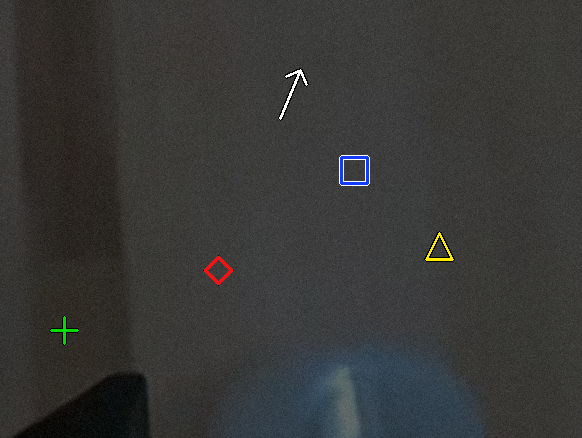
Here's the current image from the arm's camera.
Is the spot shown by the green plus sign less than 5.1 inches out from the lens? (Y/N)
N

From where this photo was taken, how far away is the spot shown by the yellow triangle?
approximately 7.7 inches

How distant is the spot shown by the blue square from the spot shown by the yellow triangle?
approximately 0.9 inches

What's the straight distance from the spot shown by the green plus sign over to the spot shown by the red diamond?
approximately 5.9 inches

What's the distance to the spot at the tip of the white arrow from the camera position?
approximately 7.7 inches

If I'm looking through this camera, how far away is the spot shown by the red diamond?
approximately 7.3 inches

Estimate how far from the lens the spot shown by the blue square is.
approximately 7.7 inches

